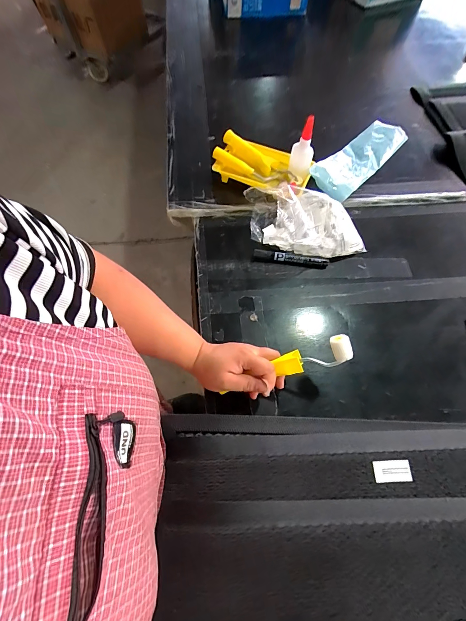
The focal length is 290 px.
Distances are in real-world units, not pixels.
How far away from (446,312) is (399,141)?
1.470 ft

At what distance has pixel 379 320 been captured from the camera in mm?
522

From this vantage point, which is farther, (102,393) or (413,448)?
(413,448)

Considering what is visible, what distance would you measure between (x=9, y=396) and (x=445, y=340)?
60.3cm

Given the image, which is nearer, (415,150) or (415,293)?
(415,293)

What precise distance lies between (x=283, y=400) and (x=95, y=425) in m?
0.310

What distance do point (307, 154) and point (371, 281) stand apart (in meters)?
0.283

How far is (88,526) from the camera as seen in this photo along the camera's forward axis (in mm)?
201

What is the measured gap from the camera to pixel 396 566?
0.349m

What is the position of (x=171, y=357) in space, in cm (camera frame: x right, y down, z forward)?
(-8.9, 6.7, 42.2)

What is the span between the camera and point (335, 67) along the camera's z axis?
0.950 metres

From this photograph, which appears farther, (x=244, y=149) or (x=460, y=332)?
(x=244, y=149)

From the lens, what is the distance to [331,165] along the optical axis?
64.4 centimetres

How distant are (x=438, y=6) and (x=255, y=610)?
5.877 feet

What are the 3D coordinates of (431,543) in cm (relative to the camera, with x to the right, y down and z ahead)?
(24.2, 28.5, 35.9)

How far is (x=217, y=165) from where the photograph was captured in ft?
2.038

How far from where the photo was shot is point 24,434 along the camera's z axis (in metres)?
0.168

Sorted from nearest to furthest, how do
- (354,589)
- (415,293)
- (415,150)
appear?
1. (354,589)
2. (415,293)
3. (415,150)

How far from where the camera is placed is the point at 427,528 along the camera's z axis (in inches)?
14.39

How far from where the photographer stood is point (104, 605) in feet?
0.651

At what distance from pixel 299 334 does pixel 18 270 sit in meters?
0.407

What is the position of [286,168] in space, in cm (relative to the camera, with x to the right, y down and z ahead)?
(11.4, -30.3, 62.8)

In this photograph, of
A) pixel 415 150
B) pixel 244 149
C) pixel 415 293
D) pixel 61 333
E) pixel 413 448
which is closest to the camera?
pixel 61 333
